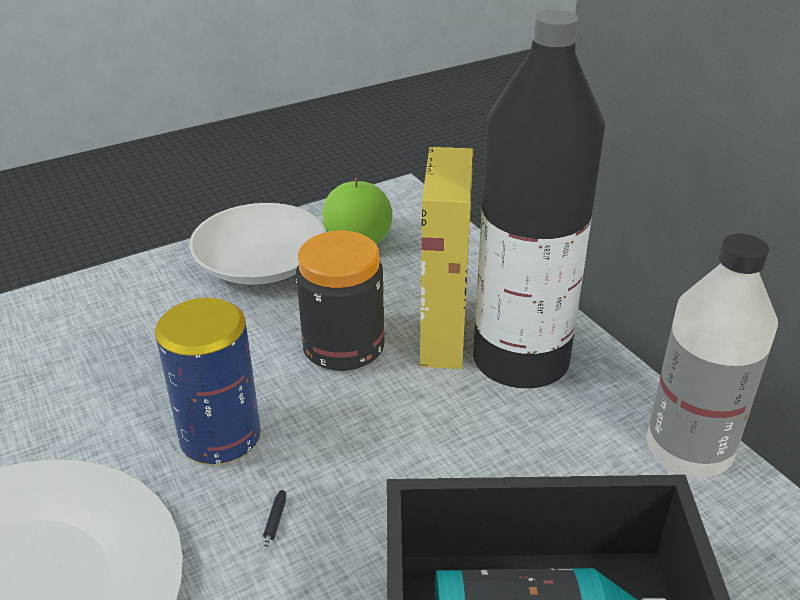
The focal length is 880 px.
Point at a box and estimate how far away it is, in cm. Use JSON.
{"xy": [445, 256], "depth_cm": 71.4}
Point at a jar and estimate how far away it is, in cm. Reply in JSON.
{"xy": [340, 300], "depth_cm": 73.0}
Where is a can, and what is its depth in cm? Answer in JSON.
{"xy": [209, 379], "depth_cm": 63.9}
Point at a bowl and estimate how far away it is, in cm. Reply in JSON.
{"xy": [254, 242], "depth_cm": 94.5}
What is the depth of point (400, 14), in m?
2.983
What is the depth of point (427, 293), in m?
0.738
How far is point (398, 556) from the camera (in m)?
0.537
